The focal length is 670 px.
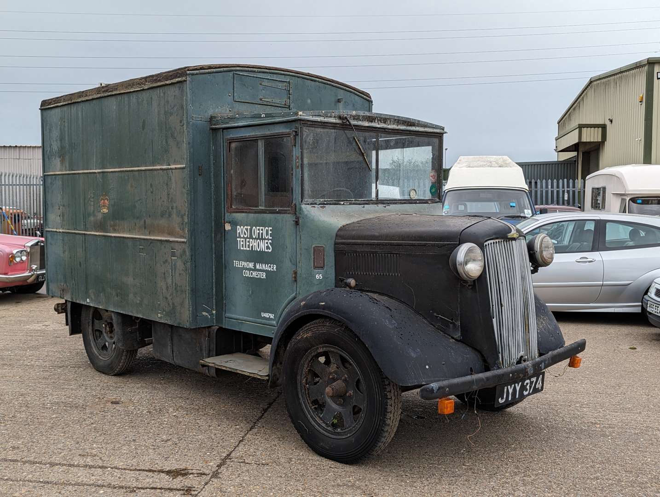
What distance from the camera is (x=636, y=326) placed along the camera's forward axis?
9273 millimetres

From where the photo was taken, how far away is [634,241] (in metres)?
9.35

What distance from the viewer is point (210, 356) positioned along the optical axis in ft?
18.9

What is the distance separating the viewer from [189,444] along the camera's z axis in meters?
4.86

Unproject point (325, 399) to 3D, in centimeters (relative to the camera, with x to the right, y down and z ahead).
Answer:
(-3, 103, 456)

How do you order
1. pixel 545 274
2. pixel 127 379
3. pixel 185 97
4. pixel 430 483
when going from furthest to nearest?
pixel 545 274 → pixel 127 379 → pixel 185 97 → pixel 430 483

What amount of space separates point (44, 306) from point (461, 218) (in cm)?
911

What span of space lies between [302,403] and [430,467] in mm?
965

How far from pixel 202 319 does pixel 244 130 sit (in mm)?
1622

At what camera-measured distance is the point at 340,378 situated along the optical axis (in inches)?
176

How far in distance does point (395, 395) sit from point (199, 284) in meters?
2.19

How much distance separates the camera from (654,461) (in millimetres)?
4523

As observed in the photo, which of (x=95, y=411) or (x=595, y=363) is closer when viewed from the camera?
(x=95, y=411)

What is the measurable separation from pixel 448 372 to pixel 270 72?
3.29 m

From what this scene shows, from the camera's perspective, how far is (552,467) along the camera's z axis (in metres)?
4.43

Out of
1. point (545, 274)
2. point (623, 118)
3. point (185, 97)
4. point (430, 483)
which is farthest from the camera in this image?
point (623, 118)

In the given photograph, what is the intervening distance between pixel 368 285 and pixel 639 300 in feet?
19.4

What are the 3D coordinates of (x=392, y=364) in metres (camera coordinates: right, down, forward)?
(0.38, 0.70, 4.02)

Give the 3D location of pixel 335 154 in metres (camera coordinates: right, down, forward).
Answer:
(0.04, -0.71, 5.08)

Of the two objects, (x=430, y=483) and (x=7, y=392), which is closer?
(x=430, y=483)

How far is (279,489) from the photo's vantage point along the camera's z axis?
160 inches

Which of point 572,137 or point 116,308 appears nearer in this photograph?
point 116,308

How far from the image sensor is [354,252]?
4812 millimetres
